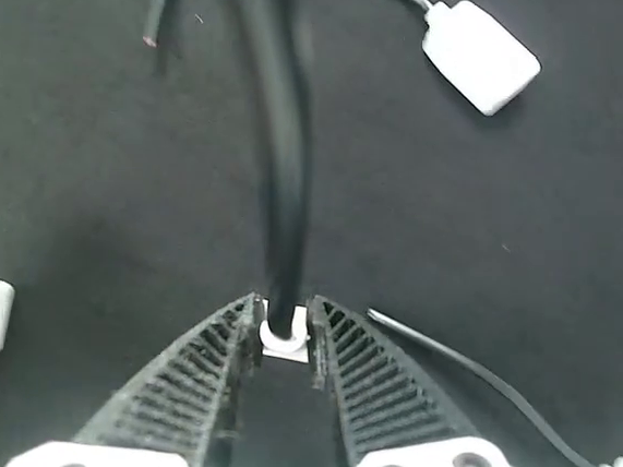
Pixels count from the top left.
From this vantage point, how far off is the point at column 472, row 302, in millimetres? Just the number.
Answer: 222
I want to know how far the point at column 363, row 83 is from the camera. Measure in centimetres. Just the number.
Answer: 23.2
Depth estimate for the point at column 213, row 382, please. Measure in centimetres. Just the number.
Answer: 9.3
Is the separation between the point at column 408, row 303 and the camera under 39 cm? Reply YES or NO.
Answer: YES
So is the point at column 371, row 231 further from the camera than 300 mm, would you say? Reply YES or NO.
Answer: NO
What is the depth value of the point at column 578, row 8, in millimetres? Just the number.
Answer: 250
